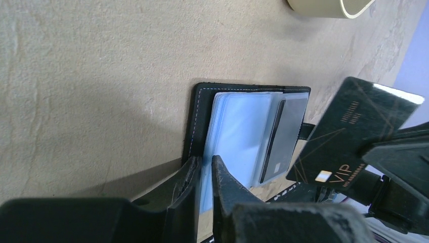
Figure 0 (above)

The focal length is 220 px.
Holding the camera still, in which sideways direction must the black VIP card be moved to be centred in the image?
left
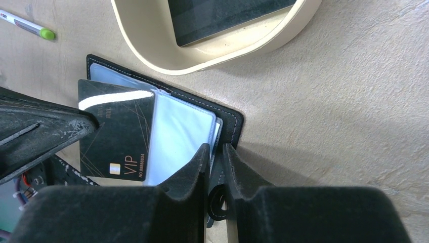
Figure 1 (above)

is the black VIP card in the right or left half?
left
